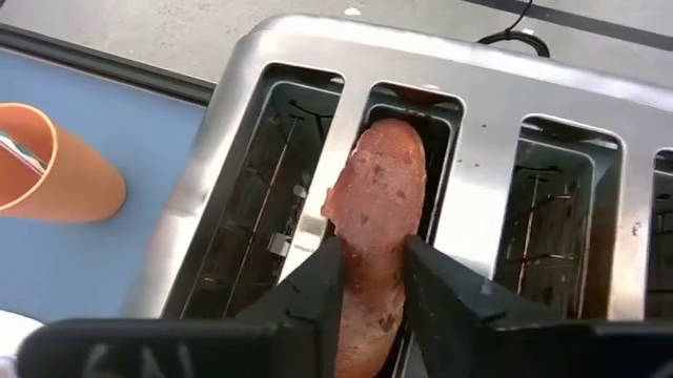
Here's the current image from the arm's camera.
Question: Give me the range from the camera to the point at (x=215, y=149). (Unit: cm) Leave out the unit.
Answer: 13.6

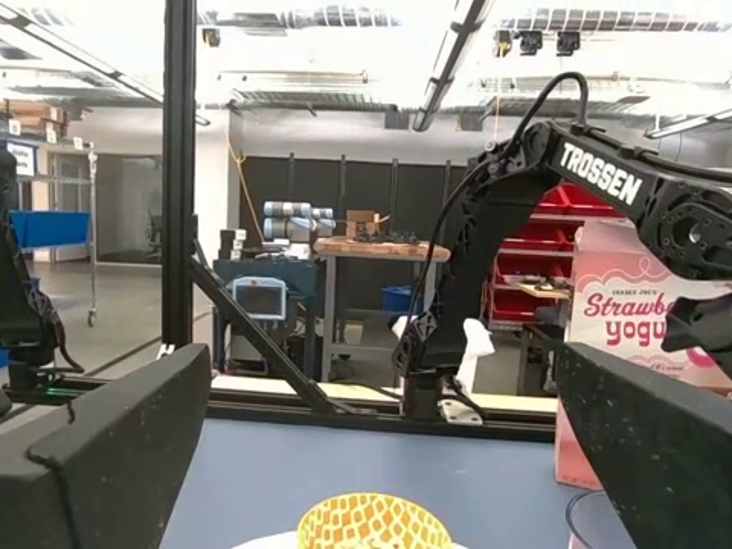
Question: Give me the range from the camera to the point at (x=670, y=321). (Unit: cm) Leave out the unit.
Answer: 32.1

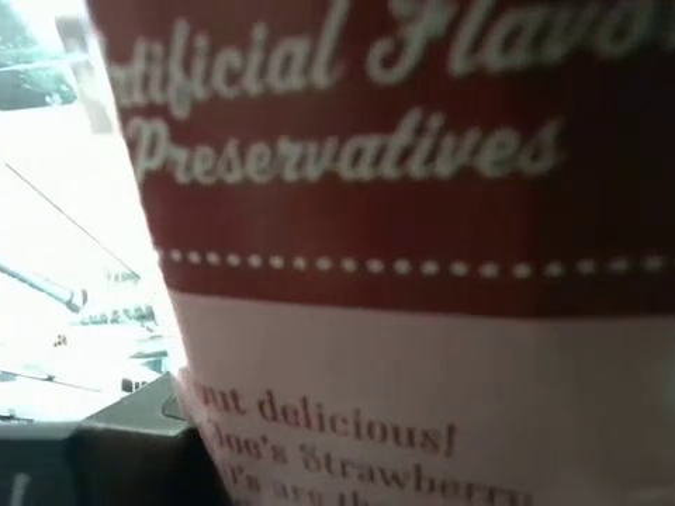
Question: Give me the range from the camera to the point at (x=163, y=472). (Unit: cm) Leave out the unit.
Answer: 4.7

